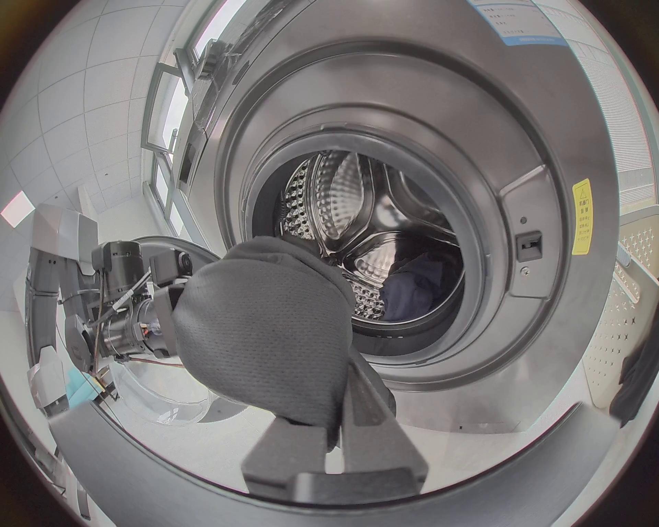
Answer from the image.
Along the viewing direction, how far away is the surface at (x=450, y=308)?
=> 19.8 cm.
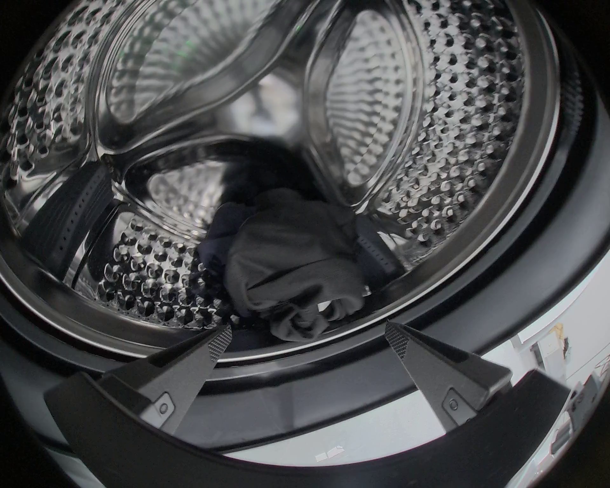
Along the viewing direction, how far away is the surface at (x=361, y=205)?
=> 30.9 cm.
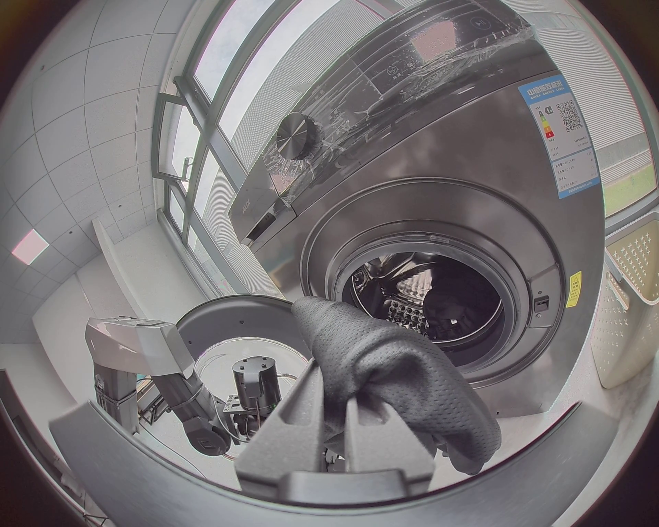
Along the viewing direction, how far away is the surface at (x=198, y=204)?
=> 204.3 cm.
